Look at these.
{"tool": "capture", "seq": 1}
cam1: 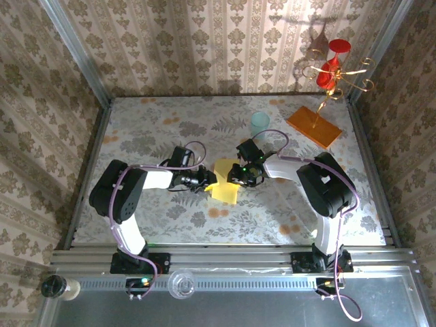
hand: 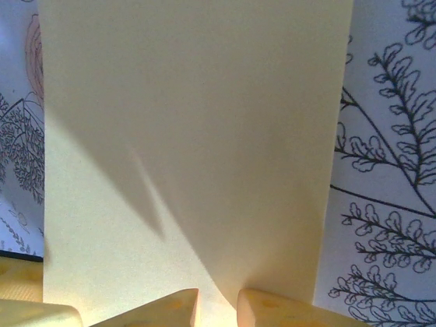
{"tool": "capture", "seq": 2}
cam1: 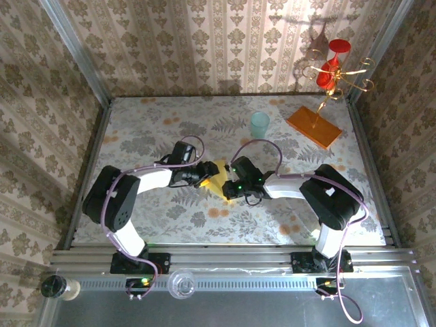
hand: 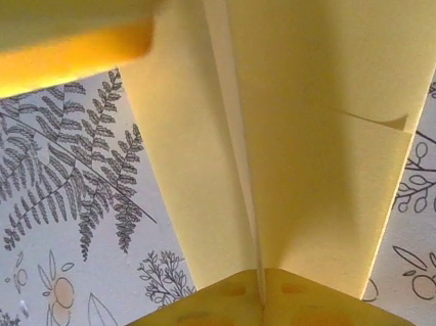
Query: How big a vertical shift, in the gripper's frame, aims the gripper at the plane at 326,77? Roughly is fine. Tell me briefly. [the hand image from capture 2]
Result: A correction of 4 cm up.
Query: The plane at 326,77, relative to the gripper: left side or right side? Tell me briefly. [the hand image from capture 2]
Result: Right for the plane at 326,77.
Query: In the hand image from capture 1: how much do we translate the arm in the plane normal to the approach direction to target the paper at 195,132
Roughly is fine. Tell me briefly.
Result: Correction is 1 cm to the left and 5 cm up.
